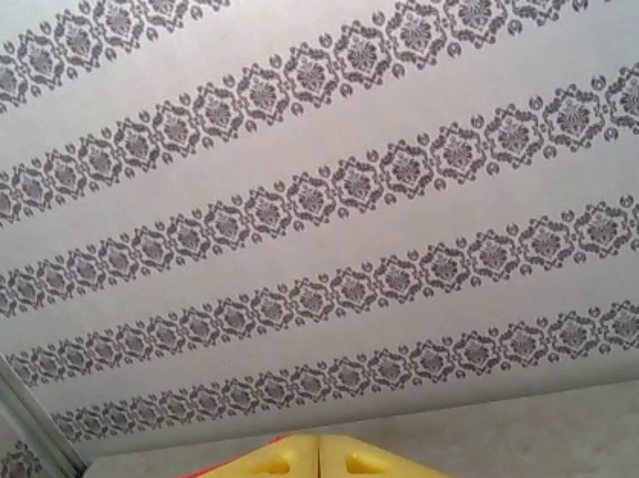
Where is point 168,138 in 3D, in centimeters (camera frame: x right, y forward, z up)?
(-18.0, 71.7, 12.0)

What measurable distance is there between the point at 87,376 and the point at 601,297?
29.94 inches

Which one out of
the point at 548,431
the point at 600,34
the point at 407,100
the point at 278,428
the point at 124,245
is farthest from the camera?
the point at 278,428

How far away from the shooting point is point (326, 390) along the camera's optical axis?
0.858 metres

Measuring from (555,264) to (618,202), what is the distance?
0.097 m

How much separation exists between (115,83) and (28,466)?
694 millimetres

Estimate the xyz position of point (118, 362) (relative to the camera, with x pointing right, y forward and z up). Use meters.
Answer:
(-0.312, 0.926, -0.192)

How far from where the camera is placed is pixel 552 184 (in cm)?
64.4

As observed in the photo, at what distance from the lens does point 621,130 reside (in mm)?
602

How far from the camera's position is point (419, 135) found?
2.135 feet

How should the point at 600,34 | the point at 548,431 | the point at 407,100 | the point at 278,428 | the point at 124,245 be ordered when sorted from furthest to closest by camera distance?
the point at 278,428
the point at 124,245
the point at 548,431
the point at 407,100
the point at 600,34

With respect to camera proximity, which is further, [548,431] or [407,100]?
[548,431]

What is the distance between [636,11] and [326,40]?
292 millimetres

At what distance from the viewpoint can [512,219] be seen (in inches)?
26.53

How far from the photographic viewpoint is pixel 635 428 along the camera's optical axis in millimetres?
664

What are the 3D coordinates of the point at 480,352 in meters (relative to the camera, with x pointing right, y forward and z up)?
(0.206, 0.770, -0.145)

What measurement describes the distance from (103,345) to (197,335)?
16.7 centimetres

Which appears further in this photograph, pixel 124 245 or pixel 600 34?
pixel 124 245

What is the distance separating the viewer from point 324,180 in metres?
0.701

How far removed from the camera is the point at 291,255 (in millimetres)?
762

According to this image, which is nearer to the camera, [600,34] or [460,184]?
[600,34]

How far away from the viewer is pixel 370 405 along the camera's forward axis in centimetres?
85.3

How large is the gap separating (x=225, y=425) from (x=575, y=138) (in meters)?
0.655
